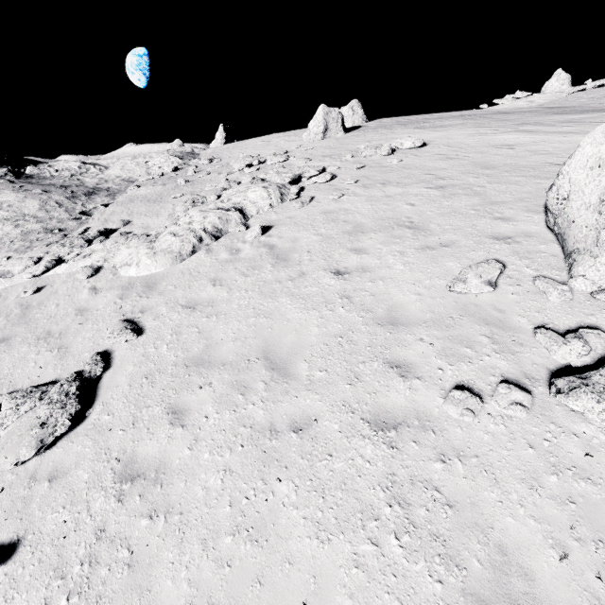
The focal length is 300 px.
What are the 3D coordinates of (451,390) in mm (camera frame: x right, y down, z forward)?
(2367, 1405, 4809)

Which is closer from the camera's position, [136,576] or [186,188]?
[136,576]

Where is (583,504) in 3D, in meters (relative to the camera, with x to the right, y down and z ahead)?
(3.30, 2.37, 3.55)

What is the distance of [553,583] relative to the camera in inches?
123

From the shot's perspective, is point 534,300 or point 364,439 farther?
point 534,300

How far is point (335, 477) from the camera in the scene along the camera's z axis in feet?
14.0

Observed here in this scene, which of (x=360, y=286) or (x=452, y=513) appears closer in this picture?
(x=452, y=513)

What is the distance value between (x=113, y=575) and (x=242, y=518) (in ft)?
5.73

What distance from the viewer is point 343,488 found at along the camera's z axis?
4156 mm

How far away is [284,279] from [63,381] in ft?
17.9

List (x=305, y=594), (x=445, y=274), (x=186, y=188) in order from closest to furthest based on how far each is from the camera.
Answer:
(x=305, y=594) < (x=445, y=274) < (x=186, y=188)

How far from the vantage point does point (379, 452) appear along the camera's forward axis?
441 centimetres

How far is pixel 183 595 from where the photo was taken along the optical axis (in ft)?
12.0

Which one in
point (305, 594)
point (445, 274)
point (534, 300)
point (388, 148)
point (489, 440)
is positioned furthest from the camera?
point (388, 148)

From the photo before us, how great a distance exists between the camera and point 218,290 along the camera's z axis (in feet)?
27.8

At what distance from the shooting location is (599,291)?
5.66 m

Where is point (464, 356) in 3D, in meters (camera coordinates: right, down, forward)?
(2.86, 0.96, 5.34)

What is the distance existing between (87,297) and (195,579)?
29.0ft

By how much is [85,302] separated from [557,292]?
12167 millimetres

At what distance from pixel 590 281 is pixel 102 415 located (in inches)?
387

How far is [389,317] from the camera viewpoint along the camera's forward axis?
6.43m

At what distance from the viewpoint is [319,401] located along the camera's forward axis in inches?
206

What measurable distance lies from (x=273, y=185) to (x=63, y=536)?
502 inches
